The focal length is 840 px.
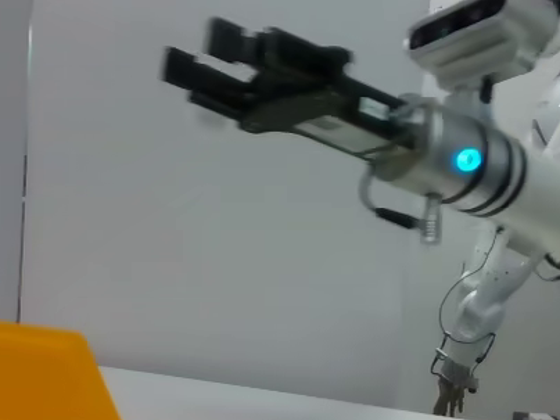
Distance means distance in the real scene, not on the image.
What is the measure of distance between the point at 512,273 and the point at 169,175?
1204 mm

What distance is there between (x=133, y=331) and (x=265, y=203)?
0.20 metres

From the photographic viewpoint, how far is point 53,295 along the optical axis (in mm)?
896

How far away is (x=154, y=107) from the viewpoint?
0.87m

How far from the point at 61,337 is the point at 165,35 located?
0.44 meters

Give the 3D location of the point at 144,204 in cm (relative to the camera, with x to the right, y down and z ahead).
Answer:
(-14.2, -0.6, 87.9)

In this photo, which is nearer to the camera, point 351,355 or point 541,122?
point 351,355

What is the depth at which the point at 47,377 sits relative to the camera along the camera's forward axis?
1.656ft

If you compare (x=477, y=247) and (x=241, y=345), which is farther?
(x=477, y=247)

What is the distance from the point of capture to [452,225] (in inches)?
101.69

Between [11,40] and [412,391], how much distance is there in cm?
203.6

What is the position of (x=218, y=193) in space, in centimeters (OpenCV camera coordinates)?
(-6.3, -1.7, 86.7)

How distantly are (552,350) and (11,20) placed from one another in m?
2.07

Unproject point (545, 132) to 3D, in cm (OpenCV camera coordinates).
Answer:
(59.7, -17.6, 198.3)

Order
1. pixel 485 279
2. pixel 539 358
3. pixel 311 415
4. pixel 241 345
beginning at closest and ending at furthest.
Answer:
pixel 311 415
pixel 241 345
pixel 485 279
pixel 539 358

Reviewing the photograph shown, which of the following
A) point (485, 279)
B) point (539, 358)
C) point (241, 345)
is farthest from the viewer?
point (539, 358)

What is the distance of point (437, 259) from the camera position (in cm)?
259.9

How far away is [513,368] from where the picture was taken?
2.55 m

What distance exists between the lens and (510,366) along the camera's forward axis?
255.5 cm

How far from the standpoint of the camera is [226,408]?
0.76 metres

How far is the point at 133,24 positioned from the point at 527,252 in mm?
1268

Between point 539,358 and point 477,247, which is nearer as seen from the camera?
point 477,247

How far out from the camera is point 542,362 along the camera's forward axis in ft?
8.33
